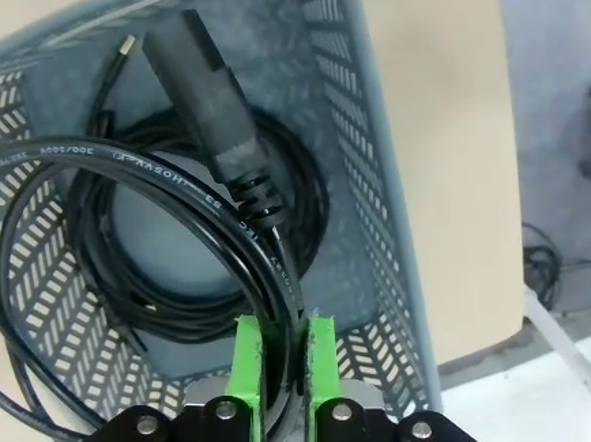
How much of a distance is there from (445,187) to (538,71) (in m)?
1.05

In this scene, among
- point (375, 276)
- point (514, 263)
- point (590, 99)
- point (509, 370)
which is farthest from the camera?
point (509, 370)

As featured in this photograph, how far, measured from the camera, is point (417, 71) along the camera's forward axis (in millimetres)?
326

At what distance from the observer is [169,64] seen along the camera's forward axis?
0.370 feet

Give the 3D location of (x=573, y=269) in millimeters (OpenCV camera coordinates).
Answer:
(931, 169, 1479)

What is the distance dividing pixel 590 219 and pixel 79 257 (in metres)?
1.54

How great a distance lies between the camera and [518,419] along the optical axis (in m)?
1.39

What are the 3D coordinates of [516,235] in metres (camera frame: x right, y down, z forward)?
(0.188, 0.013, 0.393)

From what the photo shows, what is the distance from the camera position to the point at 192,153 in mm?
310

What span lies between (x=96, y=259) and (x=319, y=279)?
6.66 inches

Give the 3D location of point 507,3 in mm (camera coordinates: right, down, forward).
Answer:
(532, -563, 1105)

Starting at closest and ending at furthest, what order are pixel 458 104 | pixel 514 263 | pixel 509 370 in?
pixel 458 104
pixel 514 263
pixel 509 370

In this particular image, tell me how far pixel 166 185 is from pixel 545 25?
1.33 metres

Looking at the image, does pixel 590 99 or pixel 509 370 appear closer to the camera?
pixel 590 99

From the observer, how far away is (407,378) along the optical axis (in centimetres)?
33.2

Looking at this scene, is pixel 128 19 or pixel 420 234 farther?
pixel 420 234

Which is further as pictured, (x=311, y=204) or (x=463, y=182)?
(x=463, y=182)

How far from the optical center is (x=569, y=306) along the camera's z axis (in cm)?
154.8

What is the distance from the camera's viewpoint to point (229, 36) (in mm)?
301

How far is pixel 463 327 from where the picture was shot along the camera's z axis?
42.9 centimetres

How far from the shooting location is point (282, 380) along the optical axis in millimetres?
141

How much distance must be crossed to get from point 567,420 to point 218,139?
1.65 m

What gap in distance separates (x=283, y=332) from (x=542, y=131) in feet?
4.43
